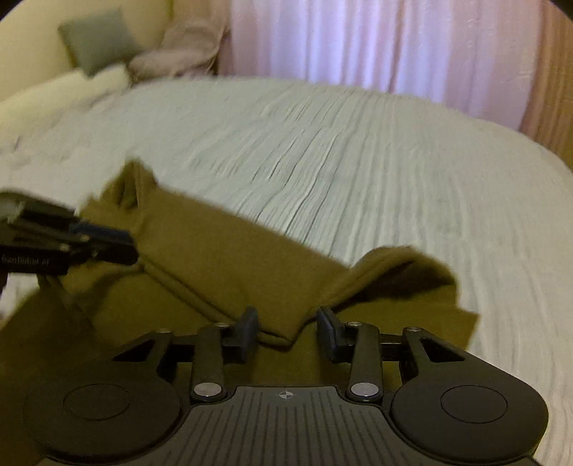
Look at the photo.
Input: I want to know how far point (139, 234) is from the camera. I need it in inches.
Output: Somewhere near 7.5in.
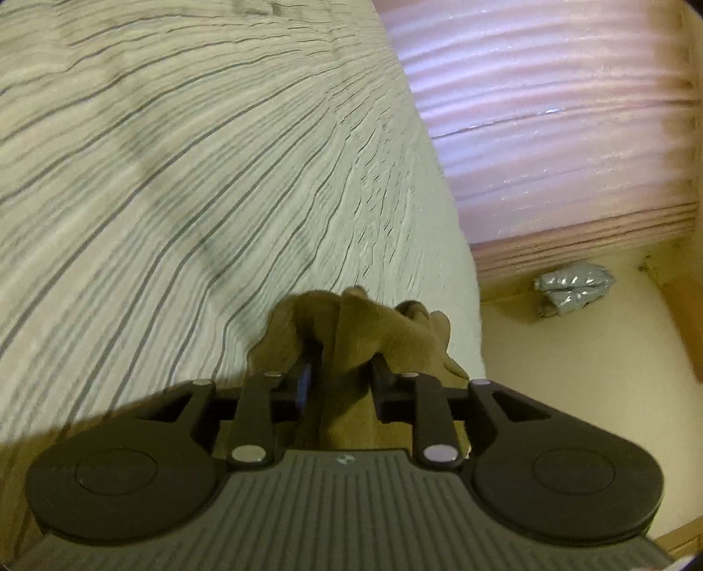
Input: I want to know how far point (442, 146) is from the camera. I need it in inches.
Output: Somewhere near 63.5in.
